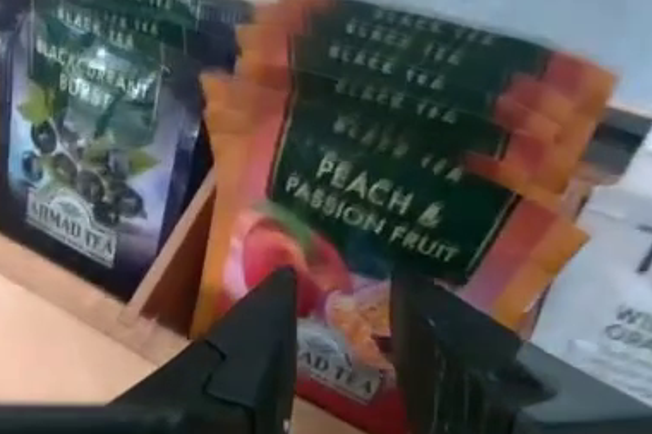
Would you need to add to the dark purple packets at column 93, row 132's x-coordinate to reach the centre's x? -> Yes.
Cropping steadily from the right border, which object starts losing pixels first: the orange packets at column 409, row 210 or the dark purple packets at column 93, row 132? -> The orange packets.
